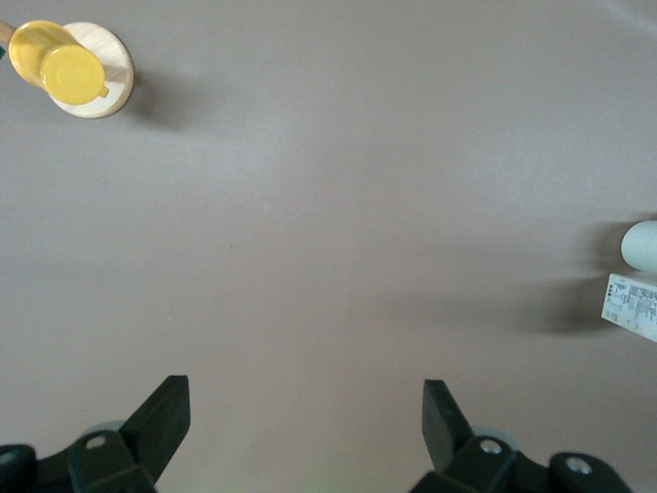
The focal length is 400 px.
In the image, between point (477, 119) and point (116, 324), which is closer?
point (477, 119)

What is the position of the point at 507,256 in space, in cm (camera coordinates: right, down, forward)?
(26.9, 0.8, 60.5)

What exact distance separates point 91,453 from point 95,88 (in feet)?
1.588

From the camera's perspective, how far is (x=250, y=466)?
0.665 metres

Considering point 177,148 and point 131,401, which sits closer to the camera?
point 177,148

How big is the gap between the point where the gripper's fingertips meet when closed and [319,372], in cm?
49.2

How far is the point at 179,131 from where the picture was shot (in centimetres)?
59.2

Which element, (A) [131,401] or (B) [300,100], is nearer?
(B) [300,100]

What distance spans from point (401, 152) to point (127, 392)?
0.585 m

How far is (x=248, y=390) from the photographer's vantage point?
64.6 cm

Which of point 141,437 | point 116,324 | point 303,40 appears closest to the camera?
point 141,437

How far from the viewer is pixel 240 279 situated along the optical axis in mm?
621

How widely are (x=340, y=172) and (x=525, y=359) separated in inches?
16.31

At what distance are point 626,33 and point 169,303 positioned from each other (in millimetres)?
781

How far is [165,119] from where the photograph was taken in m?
0.590

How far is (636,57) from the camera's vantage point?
0.562 meters

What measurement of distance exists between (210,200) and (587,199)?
1.861ft

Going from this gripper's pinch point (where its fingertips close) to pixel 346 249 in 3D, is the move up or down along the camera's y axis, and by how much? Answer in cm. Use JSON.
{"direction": "up", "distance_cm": 6.5}

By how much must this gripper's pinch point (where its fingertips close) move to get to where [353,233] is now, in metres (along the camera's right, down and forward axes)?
(0.044, -0.088, 0.442)

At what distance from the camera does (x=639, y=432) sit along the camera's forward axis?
0.639 meters

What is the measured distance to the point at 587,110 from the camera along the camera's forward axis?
57.3 cm

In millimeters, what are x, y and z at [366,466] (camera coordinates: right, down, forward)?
(59, 360, 659)

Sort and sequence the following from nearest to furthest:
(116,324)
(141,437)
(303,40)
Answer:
(141,437), (303,40), (116,324)

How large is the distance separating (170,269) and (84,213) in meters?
0.158

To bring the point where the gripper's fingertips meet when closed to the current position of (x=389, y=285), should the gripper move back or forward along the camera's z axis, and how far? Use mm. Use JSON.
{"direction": "forward", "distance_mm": 451}

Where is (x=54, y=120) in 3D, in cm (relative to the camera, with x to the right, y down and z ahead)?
(-41.6, -19.6, 59.3)

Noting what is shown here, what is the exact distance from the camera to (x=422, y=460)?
65.5 cm
